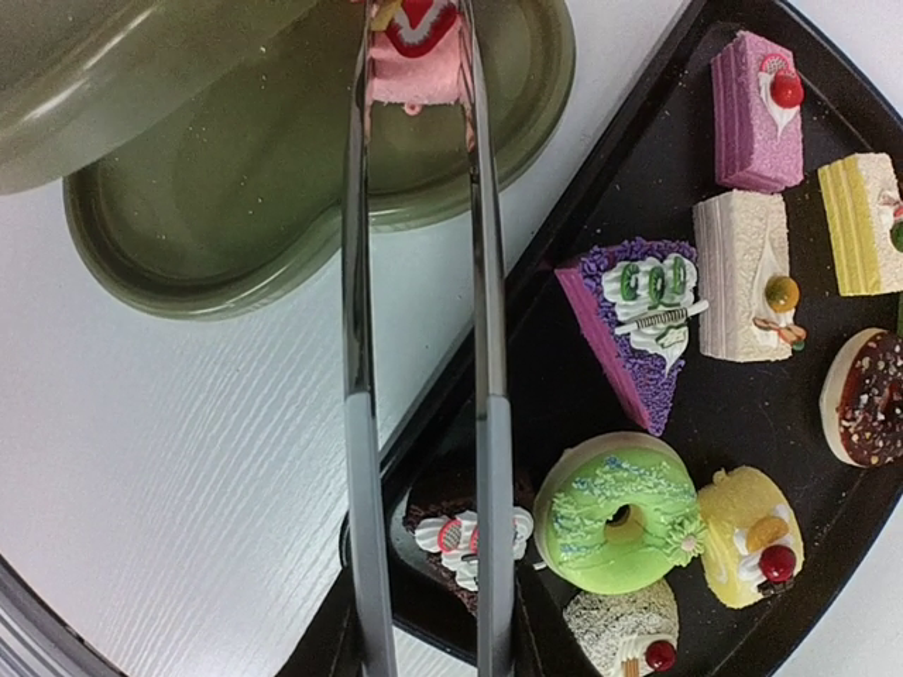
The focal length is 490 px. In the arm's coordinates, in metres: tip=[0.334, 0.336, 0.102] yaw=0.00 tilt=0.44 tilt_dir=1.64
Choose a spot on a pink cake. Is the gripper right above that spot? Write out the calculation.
Pink cake: at (414, 57)
Spot straight below the gripper: (446, 464)
Offset right in the picture ≈ -0.005 m
Offset up in the picture ≈ 0.130 m
Picture right, in the arm's axes = (cos(yaw), sin(yaw)) = (cos(0.00), sin(0.00)) = (1.000, 0.000)
Picture up, in the arm's axes = (-sin(yaw), cos(yaw)) = (0.000, 1.000)
Move = offset right × picture right + offset up × picture up = -0.005 × (1.000, 0.000) + 0.130 × (0.000, 1.000) = (-0.005, 0.130) m
Target = tip + move = (0.334, 0.336) + (-0.005, 0.130) = (0.329, 0.466) m
Distance to move = √((-0.005)² + 0.130²) = 0.130 m
Lined up (within 0.02 m)? 0.130 ≥ 0.02, so no
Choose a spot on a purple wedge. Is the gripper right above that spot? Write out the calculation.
Purple wedge: at (635, 325)
Spot straight below the gripper: (446, 464)
Offset right in the picture ≈ 0.066 m
Offset up in the picture ≈ 0.055 m
Picture right, in the arm's axes = (cos(yaw), sin(yaw)) = (cos(0.00), sin(0.00)) = (1.000, 0.000)
Picture up, in the arm's axes = (-sin(yaw), cos(yaw)) = (0.000, 1.000)
Move = offset right × picture right + offset up × picture up = 0.066 × (1.000, 0.000) + 0.055 × (0.000, 1.000) = (0.066, 0.055) m
Target = tip + move = (0.334, 0.336) + (0.066, 0.055) = (0.400, 0.391) m
Distance to move = √(0.066² + 0.055²) = 0.086 m
Lined up (within 0.02 m)? 0.086 ≥ 0.02, so no
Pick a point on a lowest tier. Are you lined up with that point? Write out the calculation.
Lowest tier: at (282, 184)
Spot straight below the gripper: (446, 464)
Offset right in the picture ≈ -0.066 m
Offset up in the picture ≈ 0.116 m
Picture right, in the arm's axes = (cos(yaw), sin(yaw)) = (cos(0.00), sin(0.00)) = (1.000, 0.000)
Picture up, in the arm's axes = (-sin(yaw), cos(yaw)) = (0.000, 1.000)
Move = offset right × picture right + offset up × picture up = -0.066 × (1.000, 0.000) + 0.116 × (0.000, 1.000) = (-0.066, 0.116) m
Target = tip + move = (0.334, 0.336) + (-0.066, 0.116) = (0.268, 0.452) m
Distance to move = √((-0.066)² + 0.116²) = 0.133 m
Lined up (within 0.02 m)? 0.133 ≥ 0.02, so no
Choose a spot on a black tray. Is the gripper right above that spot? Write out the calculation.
Black tray: at (635, 155)
Spot straight below the gripper: (446, 464)
Offset right in the picture ≈ 0.083 m
Offset up in the picture ≈ 0.128 m
Picture right, in the arm's axes = (cos(yaw), sin(yaw)) = (cos(0.00), sin(0.00)) = (1.000, 0.000)
Picture up, in the arm's axes = (-sin(yaw), cos(yaw)) = (0.000, 1.000)
Move = offset right × picture right + offset up × picture up = 0.083 × (1.000, 0.000) + 0.128 × (0.000, 1.000) = (0.083, 0.128) m
Target = tip + move = (0.334, 0.336) + (0.083, 0.128) = (0.417, 0.464) m
Distance to move = √(0.083² + 0.128²) = 0.153 m
Lined up (within 0.02 m)? 0.153 ≥ 0.02, so no
